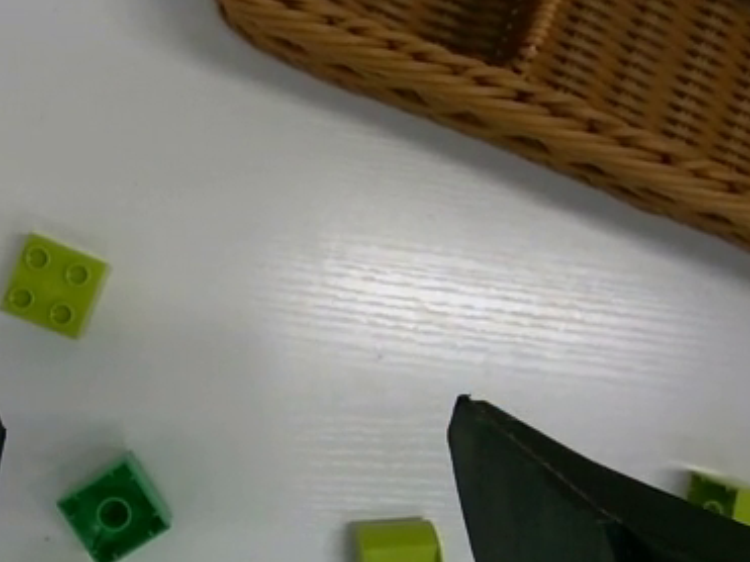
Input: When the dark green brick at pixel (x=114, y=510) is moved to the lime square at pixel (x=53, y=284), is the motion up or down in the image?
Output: Up.
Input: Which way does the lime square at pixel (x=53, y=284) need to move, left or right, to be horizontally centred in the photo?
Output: Right.
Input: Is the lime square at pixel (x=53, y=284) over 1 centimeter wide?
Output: Yep.
